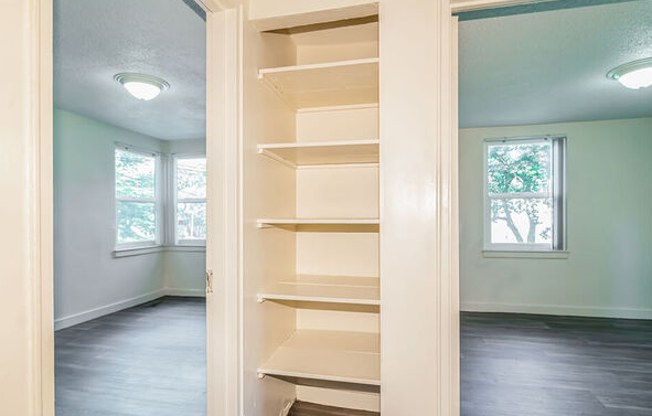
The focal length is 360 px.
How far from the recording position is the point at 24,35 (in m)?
0.73

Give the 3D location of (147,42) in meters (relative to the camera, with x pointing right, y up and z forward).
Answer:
(-1.20, 1.11, 2.46)

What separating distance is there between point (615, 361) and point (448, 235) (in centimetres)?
269

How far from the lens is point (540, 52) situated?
8.31ft

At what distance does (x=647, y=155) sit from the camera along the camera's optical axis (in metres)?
4.03

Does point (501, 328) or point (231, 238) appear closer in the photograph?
point (231, 238)

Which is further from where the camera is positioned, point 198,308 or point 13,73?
point 198,308

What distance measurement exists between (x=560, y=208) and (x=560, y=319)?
1314 millimetres

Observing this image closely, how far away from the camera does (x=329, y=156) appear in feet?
6.25

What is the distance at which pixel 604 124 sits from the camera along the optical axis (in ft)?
13.5

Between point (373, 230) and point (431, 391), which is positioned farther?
point (373, 230)

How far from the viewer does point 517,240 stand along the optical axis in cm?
438

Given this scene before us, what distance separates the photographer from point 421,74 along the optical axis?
1419 mm

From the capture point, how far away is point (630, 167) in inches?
161

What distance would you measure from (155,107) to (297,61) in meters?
2.35

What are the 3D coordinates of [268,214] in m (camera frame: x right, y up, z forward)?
(-0.29, -0.03, 1.81)

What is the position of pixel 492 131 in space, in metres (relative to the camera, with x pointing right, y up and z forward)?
(2.04, 0.93, 4.36)

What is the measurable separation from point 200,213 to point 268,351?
401 cm

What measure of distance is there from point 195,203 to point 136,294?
1.47m

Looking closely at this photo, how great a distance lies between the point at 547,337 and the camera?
3494 millimetres

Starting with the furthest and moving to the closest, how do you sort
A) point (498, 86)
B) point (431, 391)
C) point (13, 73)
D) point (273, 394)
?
point (498, 86)
point (273, 394)
point (431, 391)
point (13, 73)

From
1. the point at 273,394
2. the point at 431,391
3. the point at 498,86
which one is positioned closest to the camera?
the point at 431,391

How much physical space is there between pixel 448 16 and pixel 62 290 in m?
4.39
